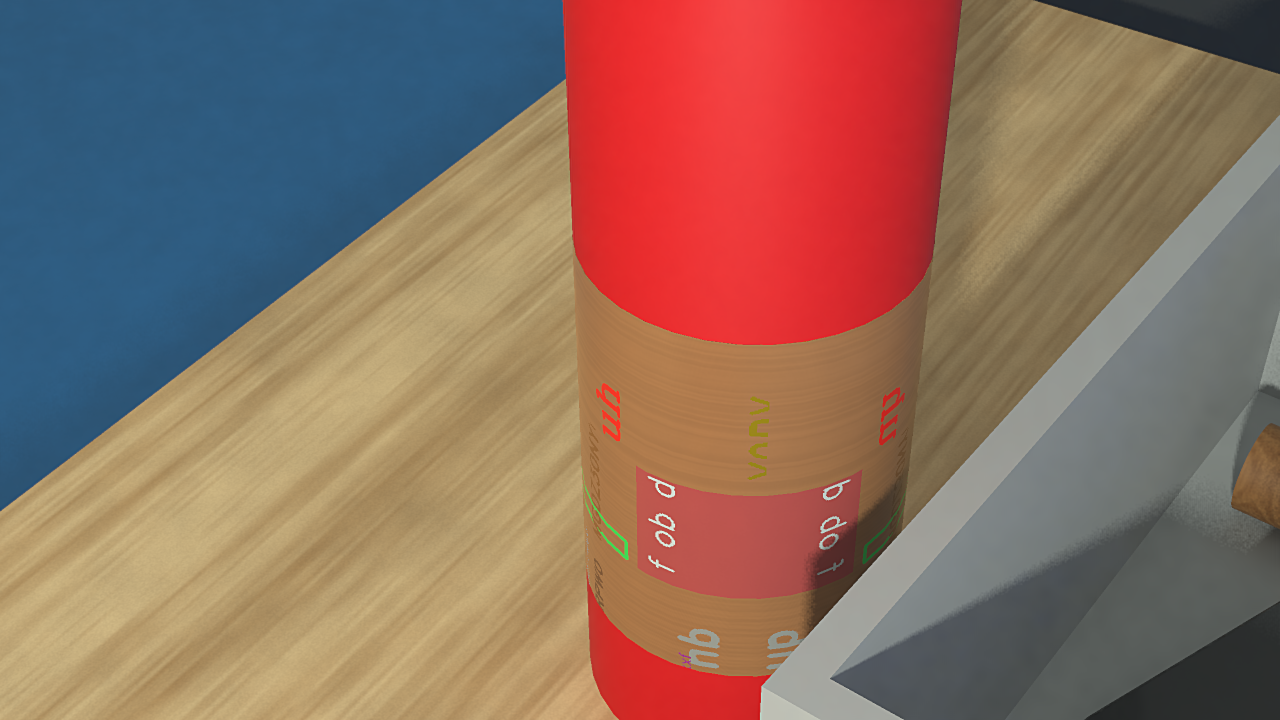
Operator: Work out how far pixel (466, 233) is from the camera's viewpoint. Use a full sentence.
Robot: The camera is separated from pixel (466, 233) by 71.7 centimetres.
Operator: How far away from the viewer does pixel (245, 90) sit? Use a full sentence.
Robot: Pixel (245, 90) appears at a camera distance of 202.9 centimetres.
Operator: Do you think pixel (688, 133) or pixel (610, 666) is closer to the camera? Use a full sentence.
Robot: Between pixel (610, 666) and pixel (688, 133), the nearer to the camera turns out to be pixel (688, 133).
Operator: Find the depth of pixel (1007, 558). Use a full sentence.
Robot: In camera coordinates, pixel (1007, 558) has a depth of 47.0 centimetres.
Operator: Could you estimate how far pixel (771, 191) is from the camera? Use a full sentence.
Robot: The camera's distance to pixel (771, 191) comes out to 39.7 centimetres.
Operator: Need depth of pixel (741, 154) from the camera. Use a full sentence.
Robot: Pixel (741, 154) sits 39.1 centimetres from the camera.
Operator: Distance from pixel (610, 666) to pixel (771, 191)? Use a full sentence.
Robot: Pixel (771, 191) and pixel (610, 666) sit about 18.2 centimetres from each other.
